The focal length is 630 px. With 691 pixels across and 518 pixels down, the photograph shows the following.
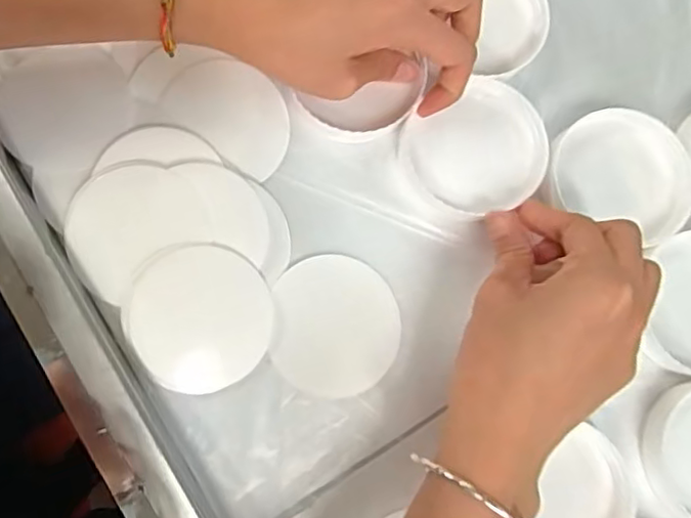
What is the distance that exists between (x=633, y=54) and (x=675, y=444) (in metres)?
0.22

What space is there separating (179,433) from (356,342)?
103 mm

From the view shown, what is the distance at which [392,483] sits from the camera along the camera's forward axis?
13.34 inches

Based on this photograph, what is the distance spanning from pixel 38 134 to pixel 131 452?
173 millimetres

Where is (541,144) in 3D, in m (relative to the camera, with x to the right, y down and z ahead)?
(0.106, -0.064, 0.369)

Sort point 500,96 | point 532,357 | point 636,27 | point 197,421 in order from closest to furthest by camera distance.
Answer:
point 532,357 < point 197,421 < point 500,96 < point 636,27

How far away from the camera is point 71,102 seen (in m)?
0.32

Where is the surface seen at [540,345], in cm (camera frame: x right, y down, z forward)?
(8.1, 3.7, 28.8)

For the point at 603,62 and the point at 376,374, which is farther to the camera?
the point at 603,62

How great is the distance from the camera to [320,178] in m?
0.35

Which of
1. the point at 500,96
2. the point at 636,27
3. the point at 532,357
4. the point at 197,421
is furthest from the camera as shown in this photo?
the point at 636,27

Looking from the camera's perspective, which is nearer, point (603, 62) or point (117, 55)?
point (117, 55)

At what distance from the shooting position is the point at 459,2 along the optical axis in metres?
0.34

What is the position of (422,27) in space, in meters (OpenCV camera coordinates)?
(0.036, -0.114, 0.316)

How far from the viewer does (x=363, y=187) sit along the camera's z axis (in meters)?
0.36

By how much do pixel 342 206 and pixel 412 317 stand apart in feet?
0.23

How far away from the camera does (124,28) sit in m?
0.29

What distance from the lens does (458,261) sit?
36.0cm

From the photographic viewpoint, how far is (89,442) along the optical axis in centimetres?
27.3

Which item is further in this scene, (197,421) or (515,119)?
(515,119)

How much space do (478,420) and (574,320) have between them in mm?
59

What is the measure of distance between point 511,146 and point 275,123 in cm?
13.2

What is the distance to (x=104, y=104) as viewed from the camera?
32.4cm
